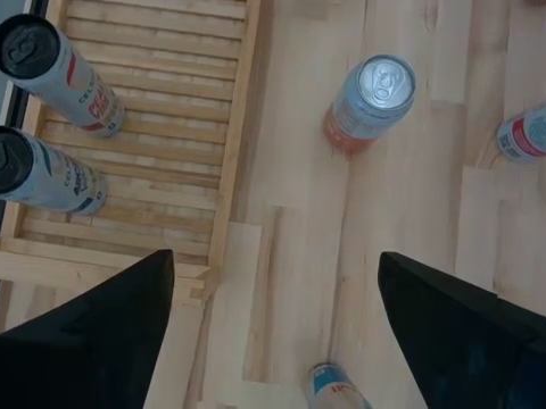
How far apart are pixel (474, 195) and pixel (408, 238) in real space, point to point? Answer: 9.7 centimetres
I want to know how far pixel (179, 124) is from pixel (208, 333). Answer: 24.8 centimetres
Is the separation between pixel (179, 124) and the camera under 82 centimetres? (yes/no) Answer: Yes
